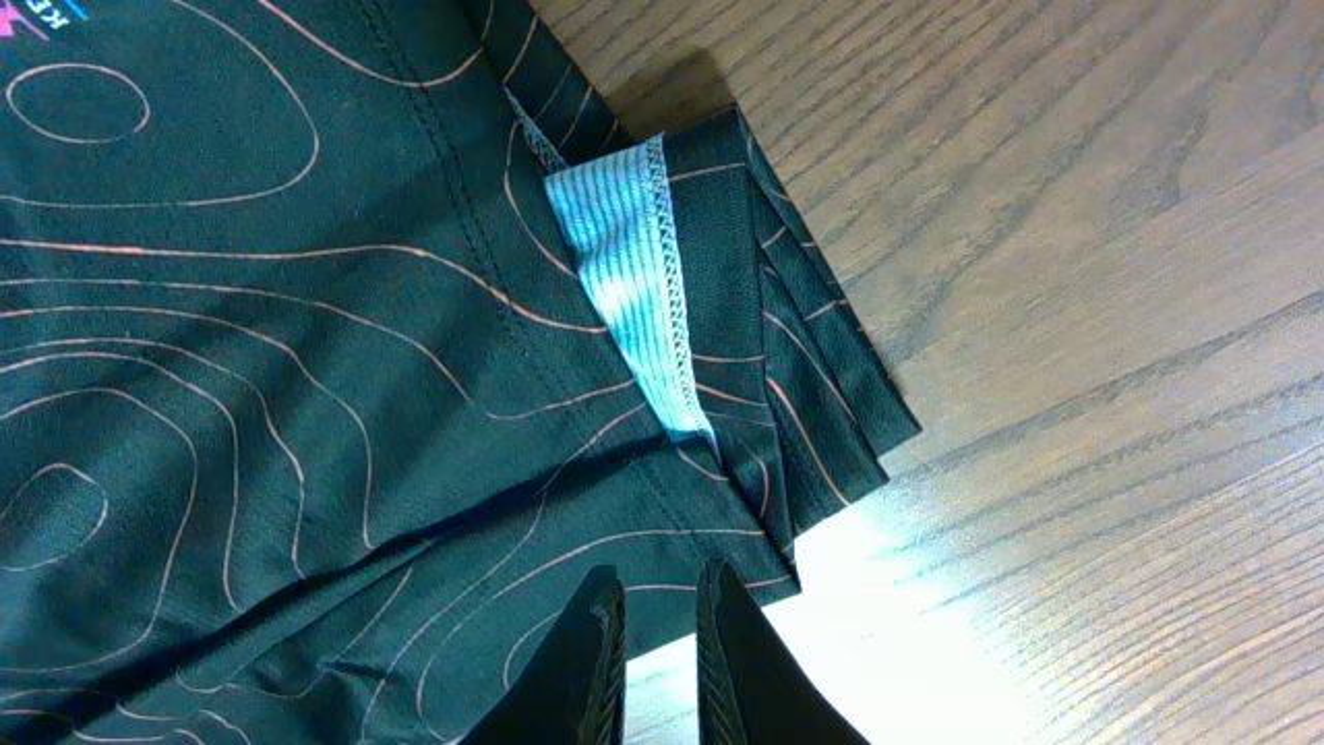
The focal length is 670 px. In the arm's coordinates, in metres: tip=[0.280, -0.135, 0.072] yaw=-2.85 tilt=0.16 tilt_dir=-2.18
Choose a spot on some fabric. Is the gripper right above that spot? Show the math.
Fabric: pixel (338, 448)
Going straight down, the gripper lands at: (617, 398)
Gap right in the picture ≈ -0.071 m
Gap up in the picture ≈ -0.011 m
Picture right, in the arm's axes = (cos(yaw), sin(yaw)) = (cos(-2.85), sin(-2.85)) = (-0.958, -0.287)
Picture up, in the arm's axes = (-sin(yaw), cos(yaw)) = (0.287, -0.958)
Move = gap right × picture right + gap up × picture up = -0.071 × (-0.958, -0.287) + (-0.011) × (0.287, -0.958) = (0.065, 0.031) m
New position = tip + move = (0.280, -0.135) + (0.065, 0.031) = (0.345, -0.104) m
Length of the move = √(0.065² + 0.031²) = 0.072 m
Lined up (within 0.02 m)? 0.072 ≥ 0.02, so no
